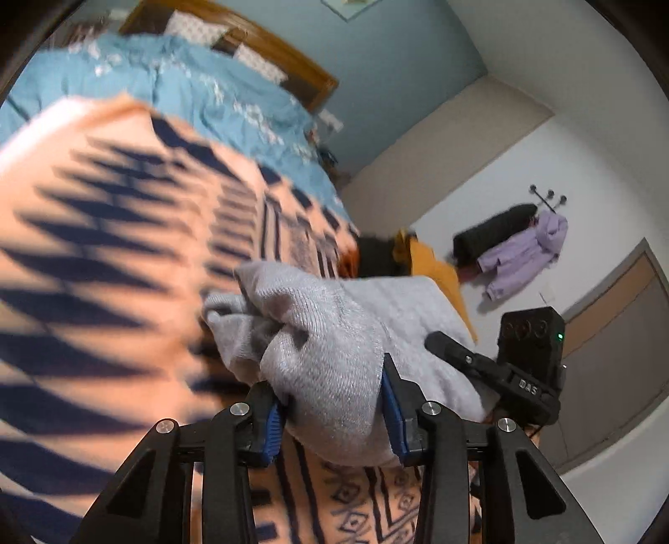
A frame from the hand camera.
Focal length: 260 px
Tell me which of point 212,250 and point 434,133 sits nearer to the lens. Point 212,250.
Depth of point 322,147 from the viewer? 1.89 m.
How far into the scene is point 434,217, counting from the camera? 1.75 m.
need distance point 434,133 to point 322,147 1.01 m.
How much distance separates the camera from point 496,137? 1.45 m.
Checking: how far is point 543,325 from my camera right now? 0.19 m.
